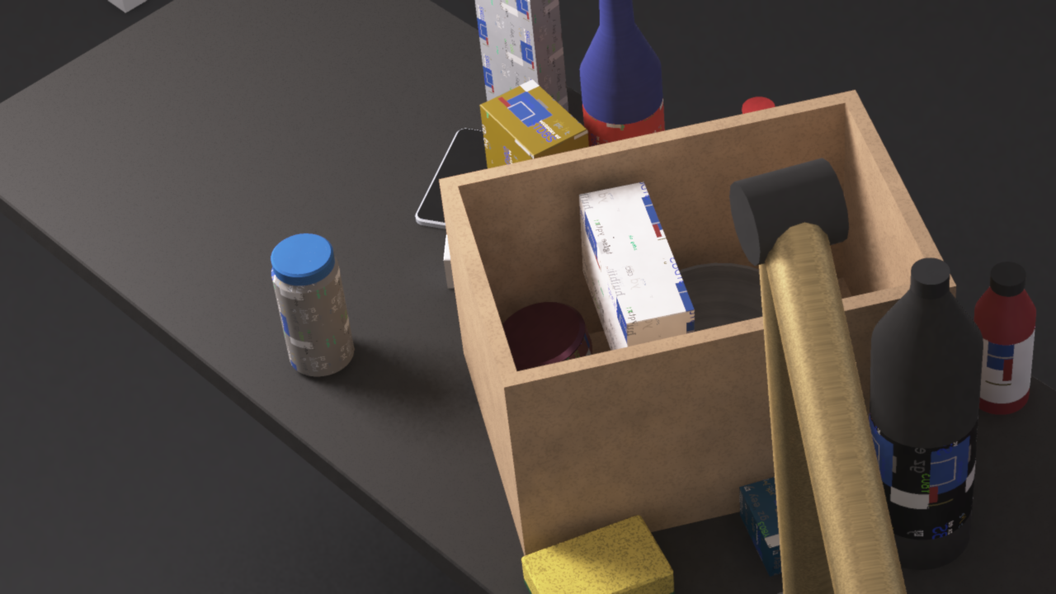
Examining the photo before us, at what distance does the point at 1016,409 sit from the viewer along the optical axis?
87.56 inches

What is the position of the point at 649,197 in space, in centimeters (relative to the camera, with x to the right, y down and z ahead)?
(10.6, -8.7, 218.1)

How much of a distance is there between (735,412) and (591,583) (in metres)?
0.187

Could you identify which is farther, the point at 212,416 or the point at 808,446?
the point at 212,416

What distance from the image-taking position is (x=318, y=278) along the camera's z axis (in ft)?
7.339

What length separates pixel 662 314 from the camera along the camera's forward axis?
208.0 centimetres

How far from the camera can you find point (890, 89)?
3.874 m

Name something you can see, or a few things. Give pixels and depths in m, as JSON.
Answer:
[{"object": "jar", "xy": [312, 304], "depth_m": 2.252}, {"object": "can", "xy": [546, 335], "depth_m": 2.231}]

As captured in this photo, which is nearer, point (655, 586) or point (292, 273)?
point (655, 586)

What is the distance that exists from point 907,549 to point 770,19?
2.039m

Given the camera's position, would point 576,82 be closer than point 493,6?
No

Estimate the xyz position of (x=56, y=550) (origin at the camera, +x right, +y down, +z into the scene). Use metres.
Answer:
(-0.633, 0.340, 3.343)

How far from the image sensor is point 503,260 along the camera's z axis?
224.2 cm

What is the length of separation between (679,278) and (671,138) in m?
0.149

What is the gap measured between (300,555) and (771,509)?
1.301 metres

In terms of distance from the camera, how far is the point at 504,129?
2.293 metres

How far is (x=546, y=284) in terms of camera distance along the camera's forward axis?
227.5 centimetres

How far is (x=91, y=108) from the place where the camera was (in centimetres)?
263.1
